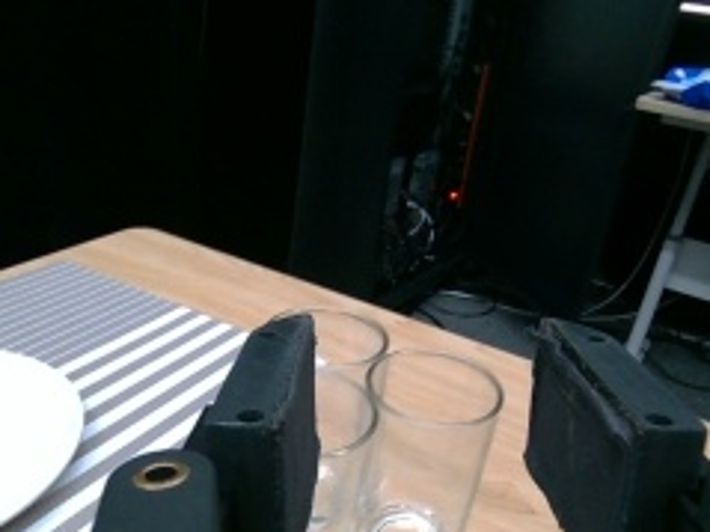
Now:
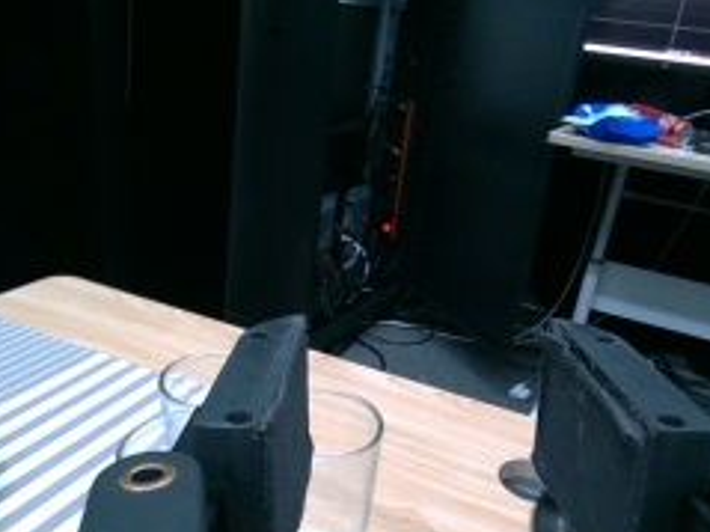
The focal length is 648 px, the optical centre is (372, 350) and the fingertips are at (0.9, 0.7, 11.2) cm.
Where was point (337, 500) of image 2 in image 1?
[435, 471]
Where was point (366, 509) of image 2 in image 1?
[472, 482]
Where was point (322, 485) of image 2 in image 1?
[417, 456]
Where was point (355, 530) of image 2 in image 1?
[458, 504]
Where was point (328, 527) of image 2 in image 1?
[427, 499]
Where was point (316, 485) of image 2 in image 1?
[409, 457]
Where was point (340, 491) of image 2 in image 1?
[437, 462]
